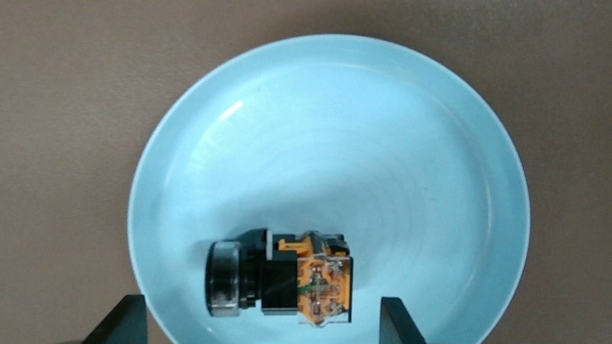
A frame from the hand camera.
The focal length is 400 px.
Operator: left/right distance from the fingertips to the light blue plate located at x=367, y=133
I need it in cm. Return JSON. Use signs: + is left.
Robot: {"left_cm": -4.8}
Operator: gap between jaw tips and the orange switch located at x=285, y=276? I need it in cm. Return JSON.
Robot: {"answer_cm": 2.0}
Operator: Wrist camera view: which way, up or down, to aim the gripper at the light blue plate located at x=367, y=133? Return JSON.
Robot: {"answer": "up"}
